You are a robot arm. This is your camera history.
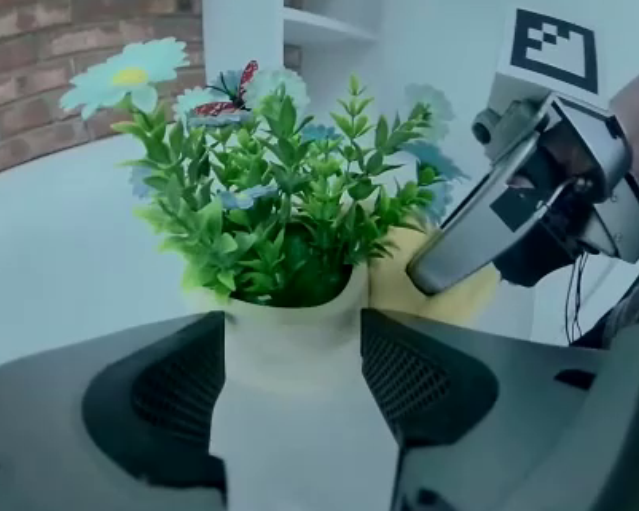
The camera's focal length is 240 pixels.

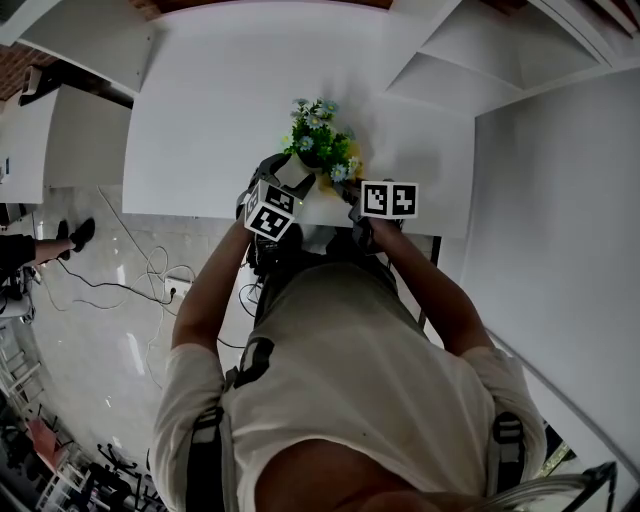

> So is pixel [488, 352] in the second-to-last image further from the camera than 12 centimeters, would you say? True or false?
false
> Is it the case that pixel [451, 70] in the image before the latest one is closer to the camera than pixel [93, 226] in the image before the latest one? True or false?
false
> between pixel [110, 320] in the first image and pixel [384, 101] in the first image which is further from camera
Pixel [384, 101] in the first image.
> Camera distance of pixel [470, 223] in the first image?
Close to 11.9 centimeters.
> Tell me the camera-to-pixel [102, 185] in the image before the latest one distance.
About 26.3 centimeters from the camera.
